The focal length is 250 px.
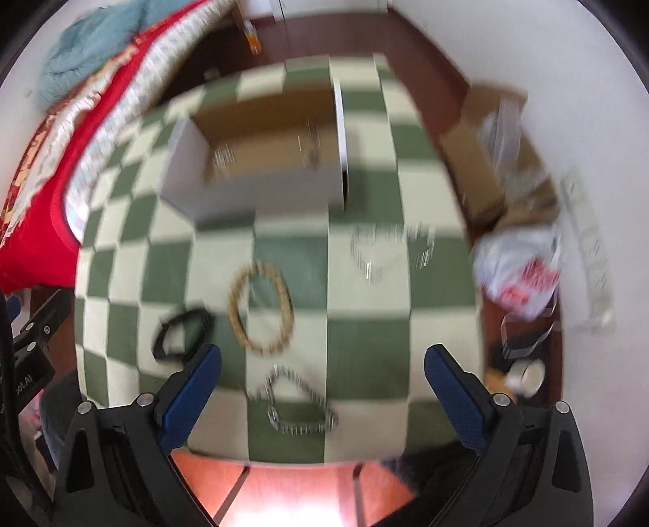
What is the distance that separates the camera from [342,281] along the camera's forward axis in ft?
0.76

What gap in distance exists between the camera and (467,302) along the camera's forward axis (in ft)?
0.70

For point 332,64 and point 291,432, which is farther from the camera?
point 332,64

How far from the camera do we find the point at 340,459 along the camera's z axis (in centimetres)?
19.3

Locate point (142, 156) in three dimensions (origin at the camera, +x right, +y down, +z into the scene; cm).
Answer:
(-31.0, -20.4, 31.0)

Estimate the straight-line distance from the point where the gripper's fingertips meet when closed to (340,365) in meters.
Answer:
0.10

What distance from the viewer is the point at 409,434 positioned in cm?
19.2

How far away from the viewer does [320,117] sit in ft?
0.83

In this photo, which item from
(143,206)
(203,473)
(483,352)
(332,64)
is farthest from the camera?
(203,473)

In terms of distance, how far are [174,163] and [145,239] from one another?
0.388 feet

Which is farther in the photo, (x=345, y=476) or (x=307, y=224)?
(x=345, y=476)

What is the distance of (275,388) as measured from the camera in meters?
0.21

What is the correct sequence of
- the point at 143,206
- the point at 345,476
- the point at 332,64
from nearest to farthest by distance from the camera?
1. the point at 143,206
2. the point at 332,64
3. the point at 345,476

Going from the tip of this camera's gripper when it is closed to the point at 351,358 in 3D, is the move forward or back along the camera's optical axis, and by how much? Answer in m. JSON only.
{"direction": "forward", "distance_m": 0.086}

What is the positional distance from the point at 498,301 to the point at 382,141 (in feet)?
2.03

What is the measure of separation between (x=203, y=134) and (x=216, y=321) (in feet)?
0.76

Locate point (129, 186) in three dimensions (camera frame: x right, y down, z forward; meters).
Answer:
(-0.314, -0.145, 0.297)

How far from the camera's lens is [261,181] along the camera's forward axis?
193 millimetres

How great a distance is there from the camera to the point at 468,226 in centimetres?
67.1

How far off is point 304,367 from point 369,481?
0.63 m

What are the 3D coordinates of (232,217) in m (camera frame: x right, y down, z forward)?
(-0.099, -0.063, 0.257)

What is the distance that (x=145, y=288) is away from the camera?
0.826ft

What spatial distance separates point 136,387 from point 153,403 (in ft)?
0.85

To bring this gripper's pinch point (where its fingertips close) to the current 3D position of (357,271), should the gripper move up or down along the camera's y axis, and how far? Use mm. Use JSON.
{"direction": "up", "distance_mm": 40}

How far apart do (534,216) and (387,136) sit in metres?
0.52

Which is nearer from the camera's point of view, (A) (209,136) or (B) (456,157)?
(A) (209,136)

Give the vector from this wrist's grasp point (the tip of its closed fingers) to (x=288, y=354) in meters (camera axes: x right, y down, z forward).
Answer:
(-0.033, 0.036, 0.092)
